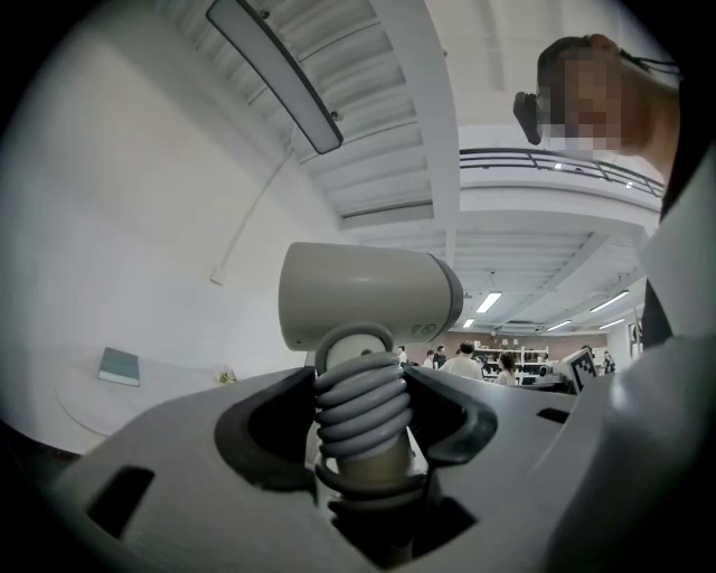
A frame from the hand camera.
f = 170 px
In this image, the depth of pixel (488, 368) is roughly 4.5 m.
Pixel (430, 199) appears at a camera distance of 1.6 m.
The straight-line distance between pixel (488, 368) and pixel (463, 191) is 5.9 m.
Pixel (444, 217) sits 1.5 m from the camera.
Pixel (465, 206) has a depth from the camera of 1.3 m.
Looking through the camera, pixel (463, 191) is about 1.4 m away.
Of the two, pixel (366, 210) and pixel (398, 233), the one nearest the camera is pixel (366, 210).
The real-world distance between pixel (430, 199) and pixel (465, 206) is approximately 0.4 m.
